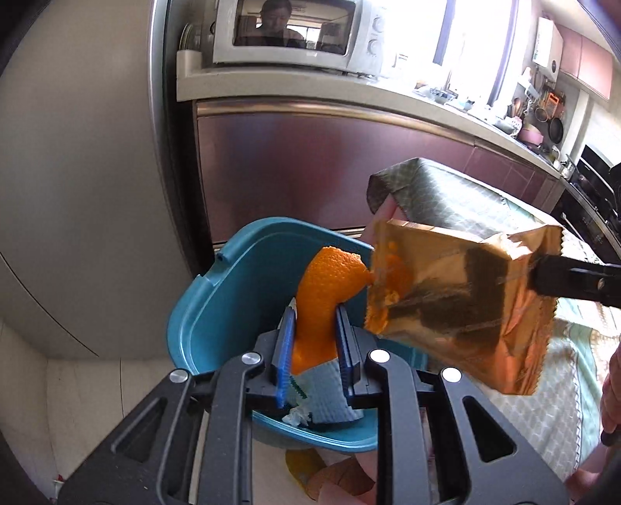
[request] Tell me the distance from the camera to the point at x=152, y=251. (Unit: meters)
[reply] 0.354 m from the camera.
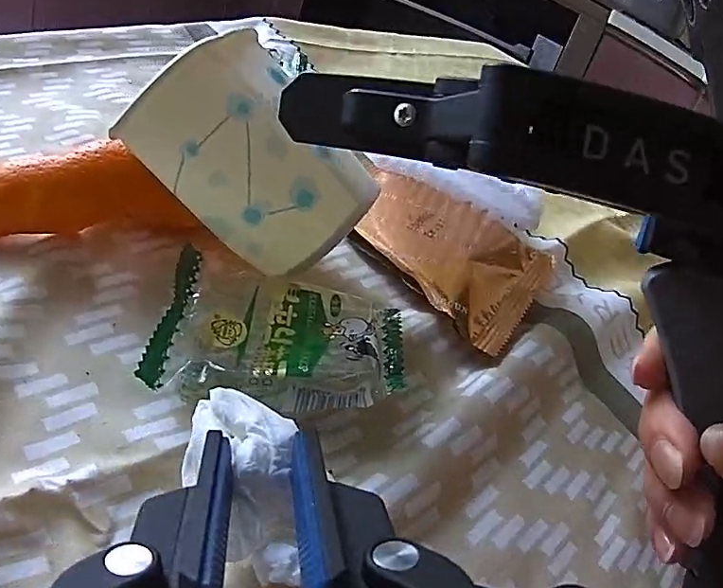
[request] Tell me the distance from the camera to the point at x=380, y=488. (Unit: meters)
[reply] 0.163 m from the camera.
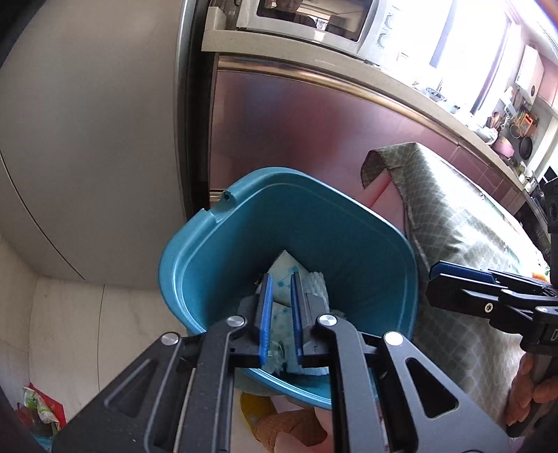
[request] Tell me the distance from the camera to the point at x=375, y=52. (Unit: meters)
[reply] 0.428 m from the camera.
